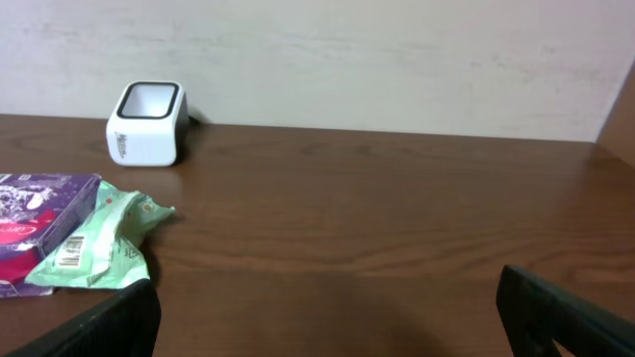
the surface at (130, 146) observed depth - 45.0cm
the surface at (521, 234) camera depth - 38.7cm
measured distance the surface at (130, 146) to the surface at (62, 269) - 22.5cm
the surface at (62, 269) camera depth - 26.3cm
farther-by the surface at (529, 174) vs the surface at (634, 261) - 15.5cm
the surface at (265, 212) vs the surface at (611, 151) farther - the surface at (611, 151)
